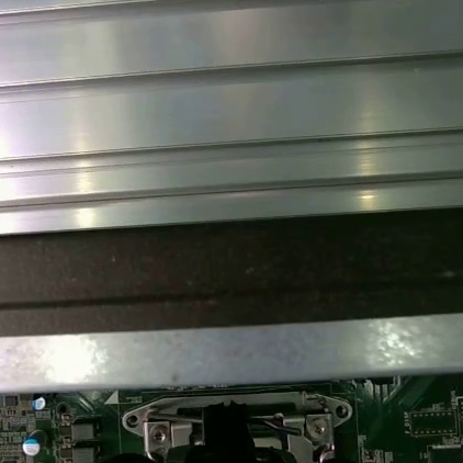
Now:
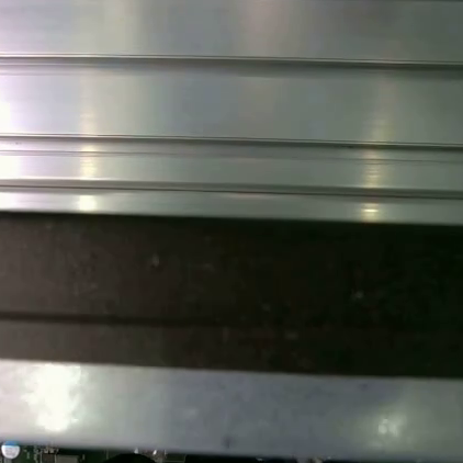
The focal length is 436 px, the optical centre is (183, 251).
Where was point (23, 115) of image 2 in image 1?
[16, 140]
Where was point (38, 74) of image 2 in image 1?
[29, 99]
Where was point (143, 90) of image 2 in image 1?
[127, 106]
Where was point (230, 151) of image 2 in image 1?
[214, 157]
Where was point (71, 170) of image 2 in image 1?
[68, 186]
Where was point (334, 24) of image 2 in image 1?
[301, 29]
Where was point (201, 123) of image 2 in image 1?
[184, 132]
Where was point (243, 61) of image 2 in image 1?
[218, 71]
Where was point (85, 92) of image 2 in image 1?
[73, 113]
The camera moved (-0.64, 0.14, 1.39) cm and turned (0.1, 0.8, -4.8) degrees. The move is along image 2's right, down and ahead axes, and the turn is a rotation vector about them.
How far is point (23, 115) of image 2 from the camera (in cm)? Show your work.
Match in image 1: (16, 140)
Lens distortion: small
With the camera's turn undone = (16, 140) rotated by (-0.1, -0.8, 4.8) degrees = (19, 126)
Disparity in y = 126 - 115 = 11 px
Pixels from centre = 126 - 251 = -125 px
Depth = (focal length * move down - pixels from centre * move ahead) / disparity = (436 * 0.14 - (-125) * 1.39) / 11 = (61.04 - (-173.75)) / 11 = 234.79 / 11 = 21.3 cm
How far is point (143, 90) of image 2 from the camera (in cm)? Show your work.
Match in image 1: (127, 106)
Lens distortion: small
With the camera's turn undone = (127, 106) rotated by (-0.1, -0.8, 4.8) degrees = (133, 102)
Disparity in y = 102 - 90 = 12 px
Pixels from centre = 102 - 251 = -149 px
Depth = (focal length * move down - pixels from centre * move ahead) / disparity = (436 * 0.14 - (-149) * 1.39) / 12 = (61.04 - (-207.11)) / 12 = 268.15 / 12 = 22.3 cm
